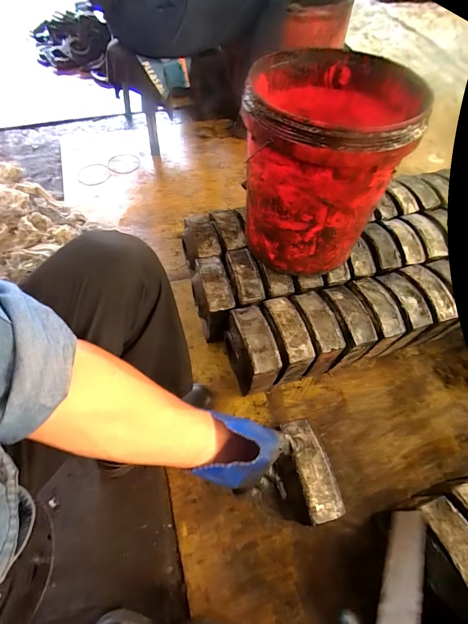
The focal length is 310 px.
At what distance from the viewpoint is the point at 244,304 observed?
0.720m

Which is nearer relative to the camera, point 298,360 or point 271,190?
point 271,190

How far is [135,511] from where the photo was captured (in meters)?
0.636

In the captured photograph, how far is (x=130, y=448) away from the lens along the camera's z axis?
12.56 inches

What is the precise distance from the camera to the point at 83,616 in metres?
0.557

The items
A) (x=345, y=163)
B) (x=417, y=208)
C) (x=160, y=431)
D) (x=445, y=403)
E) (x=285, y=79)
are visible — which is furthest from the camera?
(x=417, y=208)

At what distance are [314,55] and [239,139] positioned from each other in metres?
0.774

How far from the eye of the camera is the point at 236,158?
1291 mm

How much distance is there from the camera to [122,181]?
121.2 cm

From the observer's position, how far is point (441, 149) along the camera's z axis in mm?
1521

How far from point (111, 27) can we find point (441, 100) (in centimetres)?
154.9

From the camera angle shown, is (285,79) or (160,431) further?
(285,79)

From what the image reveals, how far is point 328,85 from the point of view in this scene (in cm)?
66.8

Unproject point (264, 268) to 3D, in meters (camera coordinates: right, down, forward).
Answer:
(0.073, -0.105, 0.749)

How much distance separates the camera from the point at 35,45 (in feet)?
6.203

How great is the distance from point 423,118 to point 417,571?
0.593 metres

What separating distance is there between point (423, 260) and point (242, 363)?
1.833 feet

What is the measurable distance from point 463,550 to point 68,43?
2.479 meters

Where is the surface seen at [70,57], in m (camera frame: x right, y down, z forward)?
(-0.882, -1.373, 1.690)

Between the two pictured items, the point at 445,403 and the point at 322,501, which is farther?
the point at 445,403

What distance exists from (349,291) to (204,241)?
1.239 ft

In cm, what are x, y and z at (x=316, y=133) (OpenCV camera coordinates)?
(11.9, -25.7, 45.2)

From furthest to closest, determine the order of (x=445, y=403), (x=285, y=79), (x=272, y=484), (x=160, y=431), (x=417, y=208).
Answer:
(x=417, y=208) > (x=445, y=403) > (x=285, y=79) > (x=272, y=484) > (x=160, y=431)
